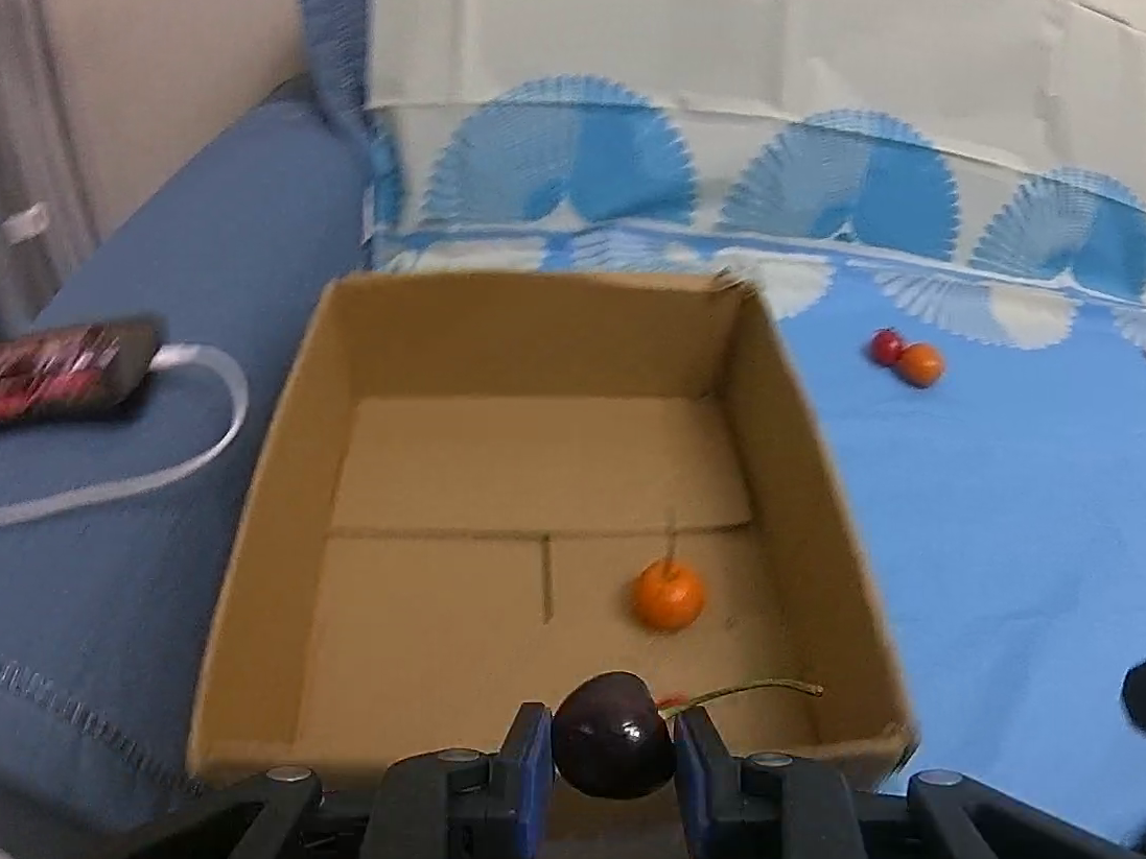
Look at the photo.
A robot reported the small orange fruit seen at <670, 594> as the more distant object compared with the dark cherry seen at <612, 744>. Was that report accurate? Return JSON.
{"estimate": "yes"}
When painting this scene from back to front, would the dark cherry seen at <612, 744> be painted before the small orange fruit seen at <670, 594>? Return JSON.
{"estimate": "no"}
